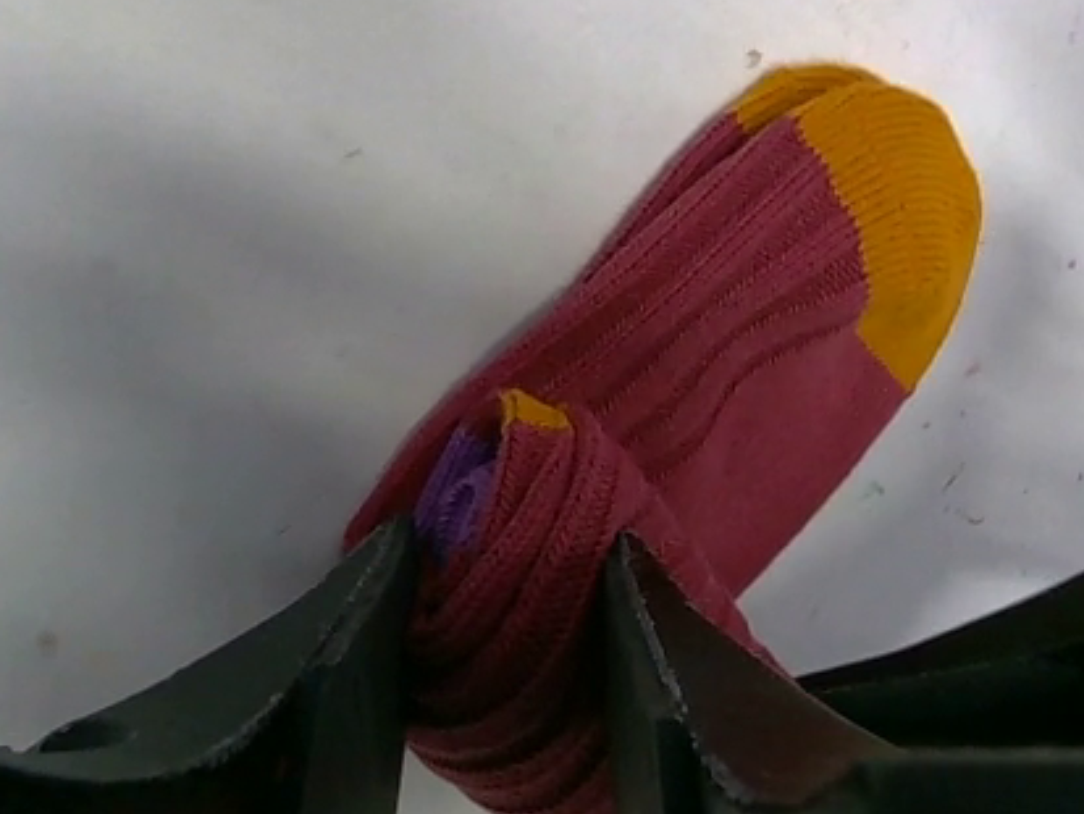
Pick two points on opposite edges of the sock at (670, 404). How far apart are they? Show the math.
Actual span ≈ 13.6 cm
Opposite edges: (448, 776), (867, 75)
Apparent span = √((867 - 448)² + (776 - 75)²) = 817 px
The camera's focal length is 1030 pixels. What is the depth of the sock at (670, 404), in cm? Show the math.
Depth = focal length × actual span / apparent span = 1030 × 13.6 / 817 = 17.1 cm
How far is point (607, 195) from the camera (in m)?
0.167
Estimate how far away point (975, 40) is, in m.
0.207
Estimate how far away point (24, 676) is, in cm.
13.7
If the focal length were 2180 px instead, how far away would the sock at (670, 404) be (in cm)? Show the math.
Depth = focal length × actual span / apparent span = 2180 × 13.6 / 817 = 36.3 cm
